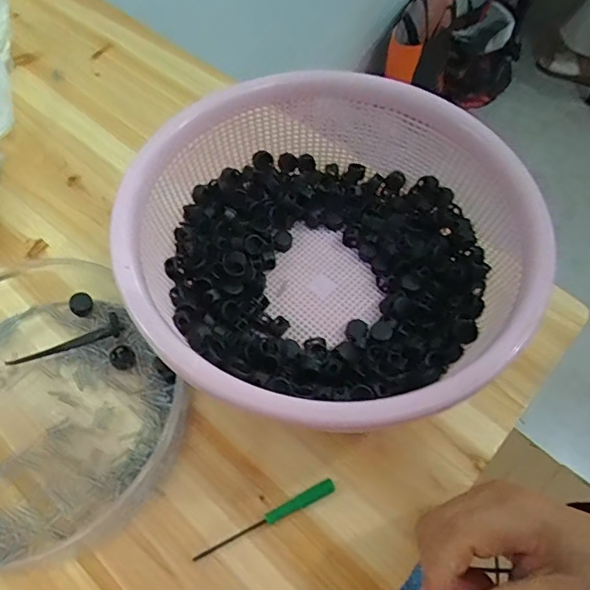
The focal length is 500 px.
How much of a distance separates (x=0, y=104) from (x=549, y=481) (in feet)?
3.881

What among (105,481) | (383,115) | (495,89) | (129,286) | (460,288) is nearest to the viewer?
(129,286)

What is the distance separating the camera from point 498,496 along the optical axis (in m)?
0.263

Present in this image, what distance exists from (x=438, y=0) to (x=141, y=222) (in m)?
1.380

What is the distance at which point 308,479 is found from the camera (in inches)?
13.29

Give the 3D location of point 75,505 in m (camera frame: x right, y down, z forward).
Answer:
(-0.143, 0.138, 0.326)

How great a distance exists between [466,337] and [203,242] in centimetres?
20.8

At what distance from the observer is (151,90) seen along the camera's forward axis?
54.9cm

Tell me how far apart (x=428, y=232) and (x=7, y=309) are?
349mm

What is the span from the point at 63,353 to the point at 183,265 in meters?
0.114

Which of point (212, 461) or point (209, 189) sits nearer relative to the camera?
point (212, 461)

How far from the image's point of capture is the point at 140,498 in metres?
0.330

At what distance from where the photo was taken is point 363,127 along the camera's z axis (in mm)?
428

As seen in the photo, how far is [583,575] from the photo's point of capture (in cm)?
24.6

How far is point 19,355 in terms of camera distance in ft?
1.248

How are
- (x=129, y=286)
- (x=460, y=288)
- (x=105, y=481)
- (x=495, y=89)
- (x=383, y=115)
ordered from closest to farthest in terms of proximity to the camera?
(x=129, y=286) → (x=105, y=481) → (x=460, y=288) → (x=383, y=115) → (x=495, y=89)

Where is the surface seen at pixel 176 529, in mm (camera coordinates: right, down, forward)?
(-76, 152, 322)

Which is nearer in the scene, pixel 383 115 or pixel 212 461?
pixel 212 461

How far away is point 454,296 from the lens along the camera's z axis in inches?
14.50

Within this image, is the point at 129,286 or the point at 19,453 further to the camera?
the point at 19,453

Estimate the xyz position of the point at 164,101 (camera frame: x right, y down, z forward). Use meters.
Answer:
(-0.141, -0.209, 0.539)

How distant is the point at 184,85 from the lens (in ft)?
1.784

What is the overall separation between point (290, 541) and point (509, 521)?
0.139m
